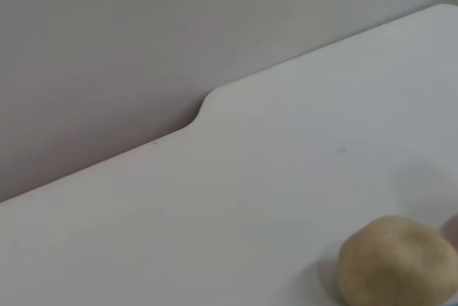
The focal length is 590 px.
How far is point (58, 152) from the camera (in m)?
0.380
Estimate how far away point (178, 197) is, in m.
0.368
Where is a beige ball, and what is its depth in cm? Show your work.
Location: (398, 269)
Edges: (345, 304), (444, 238)
Apparent size = sqrt((444 - 345)**2 + (304 - 238)**2) = 119 px
Real size ~ 6.1 cm
Distance from the camera = focal length * real size / apparent size = 590 * 6.1 / 119 = 30.2 cm
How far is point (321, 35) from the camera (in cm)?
52.2
